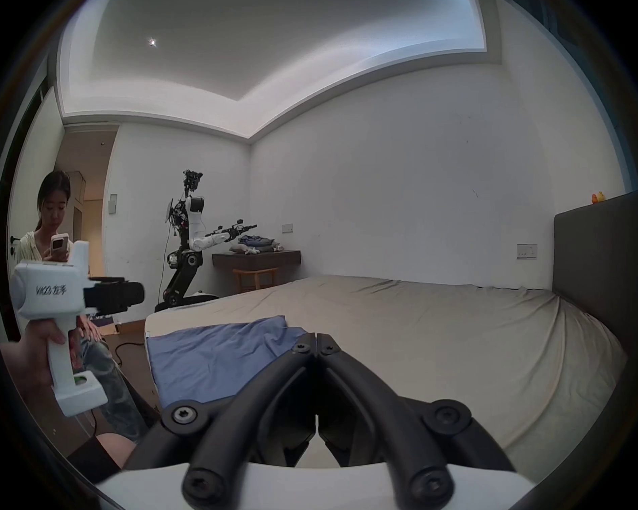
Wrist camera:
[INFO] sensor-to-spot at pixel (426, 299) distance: 91.6 cm
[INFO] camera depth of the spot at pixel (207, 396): 31.0 cm
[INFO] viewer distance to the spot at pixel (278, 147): 208.4 cm
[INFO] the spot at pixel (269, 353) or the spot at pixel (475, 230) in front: the spot at pixel (269, 353)
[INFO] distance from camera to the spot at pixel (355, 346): 55.3 cm
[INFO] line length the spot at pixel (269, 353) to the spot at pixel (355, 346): 26.6 cm
